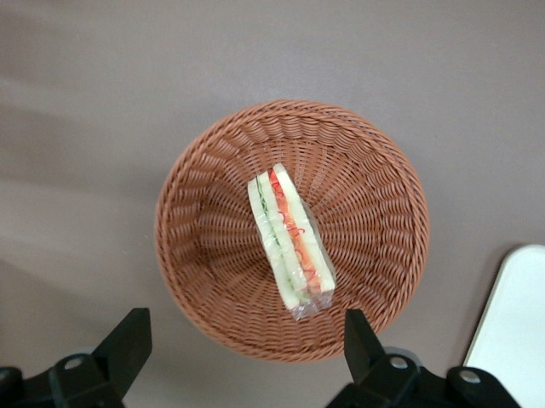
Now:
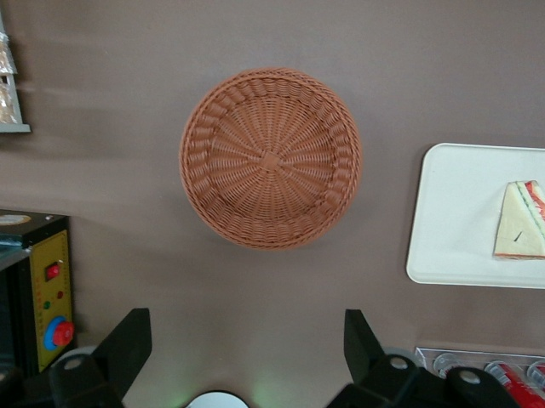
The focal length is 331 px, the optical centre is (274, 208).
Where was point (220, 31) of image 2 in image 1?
[249, 36]
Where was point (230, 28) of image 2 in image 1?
[264, 35]
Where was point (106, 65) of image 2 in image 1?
[77, 56]
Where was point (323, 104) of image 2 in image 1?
[383, 168]
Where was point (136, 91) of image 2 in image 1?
[114, 100]
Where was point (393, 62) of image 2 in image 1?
[487, 123]
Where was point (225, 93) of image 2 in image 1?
[241, 129]
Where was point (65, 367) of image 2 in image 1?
on the gripper
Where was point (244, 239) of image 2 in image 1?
[233, 339]
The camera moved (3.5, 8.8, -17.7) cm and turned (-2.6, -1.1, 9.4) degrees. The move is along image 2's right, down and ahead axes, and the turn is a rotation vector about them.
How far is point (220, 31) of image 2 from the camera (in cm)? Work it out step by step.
Same point in image 1: (249, 36)
Lens distortion: small
Without the rotation = (249, 36) rotated by (2.6, 1.1, -9.4) degrees = (225, 23)
Parallax in y = 23 − 31 = -8 px, too small to triangulate
Estimated depth ≈ 53.7 cm
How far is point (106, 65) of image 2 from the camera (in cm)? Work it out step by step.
Same point in image 1: (77, 56)
Lens distortion: small
Without the rotation = (77, 56) rotated by (2.6, 1.1, -9.4) degrees = (58, 74)
Parallax in x = 58 − 106 = -48 px
Pixels from centre = 58 − 274 = -216 px
Depth = (focal length × move right − pixels from centre × move ahead) / parallax = (331 × 3.5 − (-216) × (-17.7)) / (-48) = (1158.5 − 3823.2) / (-48) = -2664.7 / (-48) = 55.5 cm
